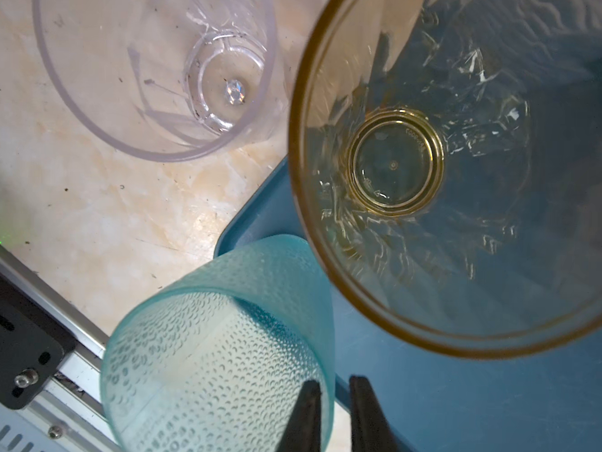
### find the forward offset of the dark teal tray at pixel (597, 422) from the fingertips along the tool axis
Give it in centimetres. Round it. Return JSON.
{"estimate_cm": 9}

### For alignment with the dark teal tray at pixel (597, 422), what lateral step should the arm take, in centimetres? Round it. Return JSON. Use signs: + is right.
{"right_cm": 21}

